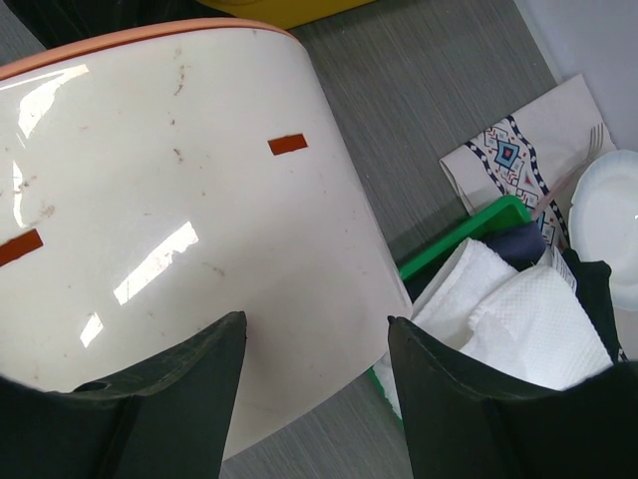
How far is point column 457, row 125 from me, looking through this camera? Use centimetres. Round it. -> 44
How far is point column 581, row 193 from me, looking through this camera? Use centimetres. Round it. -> 43
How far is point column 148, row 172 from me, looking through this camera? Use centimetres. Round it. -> 14
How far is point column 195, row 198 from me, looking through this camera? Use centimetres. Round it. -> 14
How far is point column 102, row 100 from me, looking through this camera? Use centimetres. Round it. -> 14
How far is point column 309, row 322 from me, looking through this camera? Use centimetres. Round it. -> 16
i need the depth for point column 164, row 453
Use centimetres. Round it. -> 8
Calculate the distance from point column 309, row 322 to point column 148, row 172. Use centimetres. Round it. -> 8
